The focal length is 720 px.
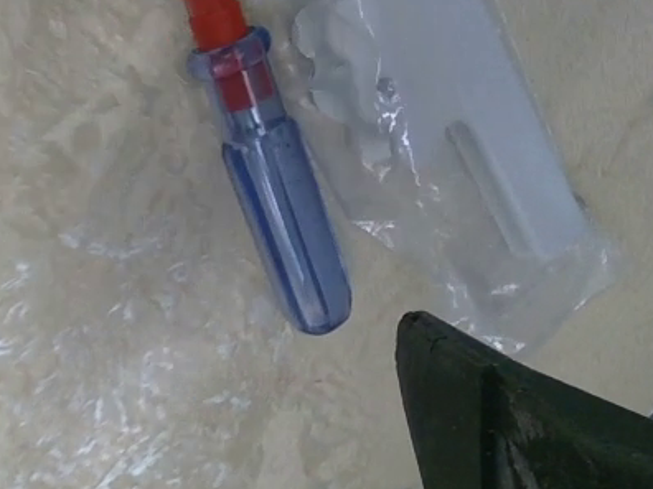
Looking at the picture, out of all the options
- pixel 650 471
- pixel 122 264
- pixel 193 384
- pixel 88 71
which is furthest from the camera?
pixel 193 384

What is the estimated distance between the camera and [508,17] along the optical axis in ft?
0.64

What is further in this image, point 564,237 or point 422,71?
point 564,237

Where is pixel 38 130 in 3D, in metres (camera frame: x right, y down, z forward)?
(-0.071, -0.028, 0.169)

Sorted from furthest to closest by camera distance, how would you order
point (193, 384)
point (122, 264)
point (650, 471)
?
point (193, 384), point (122, 264), point (650, 471)

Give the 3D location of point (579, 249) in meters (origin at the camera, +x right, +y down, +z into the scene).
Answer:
(0.074, 0.002, 0.230)

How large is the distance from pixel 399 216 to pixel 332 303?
1.33 inches

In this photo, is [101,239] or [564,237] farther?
[564,237]

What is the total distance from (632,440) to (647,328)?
0.18m

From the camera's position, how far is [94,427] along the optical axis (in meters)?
0.20

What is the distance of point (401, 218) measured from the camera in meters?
0.21

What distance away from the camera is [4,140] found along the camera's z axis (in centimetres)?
16.7

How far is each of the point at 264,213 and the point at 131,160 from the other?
37mm

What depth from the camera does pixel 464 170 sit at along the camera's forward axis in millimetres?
208

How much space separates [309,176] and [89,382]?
0.282ft

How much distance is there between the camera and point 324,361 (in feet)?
0.72

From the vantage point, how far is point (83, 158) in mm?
175

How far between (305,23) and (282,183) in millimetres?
39

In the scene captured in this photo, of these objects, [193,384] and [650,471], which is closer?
[650,471]

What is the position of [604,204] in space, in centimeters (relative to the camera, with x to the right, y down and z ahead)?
(8.0, -1.2, 22.8)

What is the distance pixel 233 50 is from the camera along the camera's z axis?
0.532ft

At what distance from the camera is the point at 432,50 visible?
0.582 ft

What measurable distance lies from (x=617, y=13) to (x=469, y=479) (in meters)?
0.14
